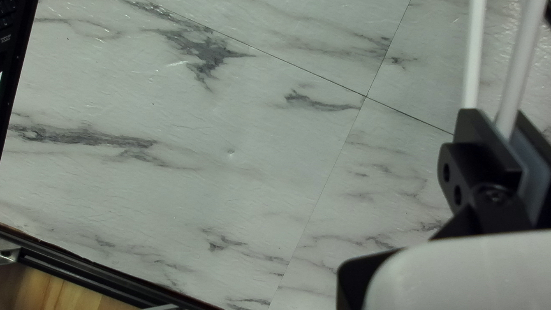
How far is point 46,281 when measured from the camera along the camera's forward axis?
19.85 inches

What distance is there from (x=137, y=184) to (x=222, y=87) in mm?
135

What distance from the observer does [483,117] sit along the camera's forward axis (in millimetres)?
135

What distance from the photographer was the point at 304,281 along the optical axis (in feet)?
1.538

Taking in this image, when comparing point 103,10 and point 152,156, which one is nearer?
point 103,10

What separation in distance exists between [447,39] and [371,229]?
19.9 cm

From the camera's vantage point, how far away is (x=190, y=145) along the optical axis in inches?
17.17

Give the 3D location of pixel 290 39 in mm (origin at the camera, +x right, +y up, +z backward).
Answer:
(14, 105, -396)

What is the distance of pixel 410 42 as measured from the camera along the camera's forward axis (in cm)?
38.6

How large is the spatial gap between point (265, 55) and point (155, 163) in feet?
0.506

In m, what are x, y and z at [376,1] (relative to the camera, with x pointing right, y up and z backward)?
(0.089, 0.136, -0.379)

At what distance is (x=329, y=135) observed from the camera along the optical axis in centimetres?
41.9

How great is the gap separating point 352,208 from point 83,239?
0.284 metres

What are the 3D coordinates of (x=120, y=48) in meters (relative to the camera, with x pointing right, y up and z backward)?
(-0.143, 0.099, -0.415)

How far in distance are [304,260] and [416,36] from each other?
0.250 meters

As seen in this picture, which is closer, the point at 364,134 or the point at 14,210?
the point at 364,134

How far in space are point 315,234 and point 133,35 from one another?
10.27 inches

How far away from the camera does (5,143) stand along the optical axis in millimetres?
455

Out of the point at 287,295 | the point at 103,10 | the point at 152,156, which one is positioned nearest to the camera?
the point at 103,10

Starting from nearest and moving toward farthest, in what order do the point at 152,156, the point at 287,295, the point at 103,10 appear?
the point at 103,10, the point at 152,156, the point at 287,295

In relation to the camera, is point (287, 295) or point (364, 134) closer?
point (364, 134)

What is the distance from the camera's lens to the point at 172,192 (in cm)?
45.3

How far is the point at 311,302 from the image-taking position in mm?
476
